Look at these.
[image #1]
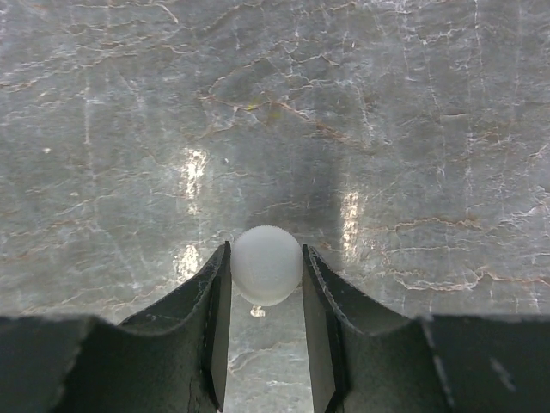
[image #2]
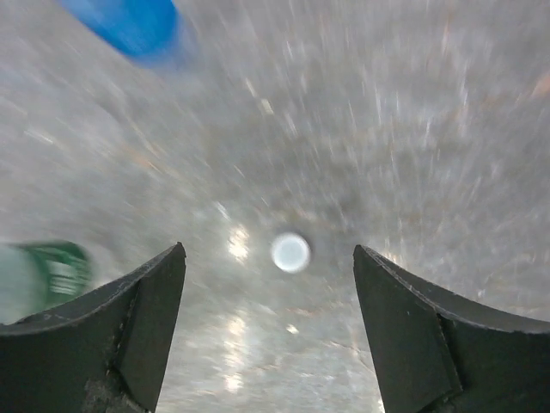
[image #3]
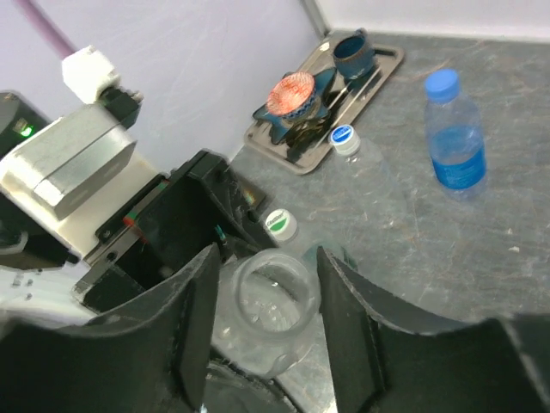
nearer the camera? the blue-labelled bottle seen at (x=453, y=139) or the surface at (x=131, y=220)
The surface at (x=131, y=220) sits closer.
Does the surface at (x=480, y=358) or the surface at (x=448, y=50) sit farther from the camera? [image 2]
That would be the surface at (x=448, y=50).
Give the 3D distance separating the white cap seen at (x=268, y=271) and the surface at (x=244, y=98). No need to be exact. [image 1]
The distance is about 8 cm.
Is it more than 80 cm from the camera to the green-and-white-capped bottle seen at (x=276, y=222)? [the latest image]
no
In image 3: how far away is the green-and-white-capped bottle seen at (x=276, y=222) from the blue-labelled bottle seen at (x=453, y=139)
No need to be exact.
~23 cm
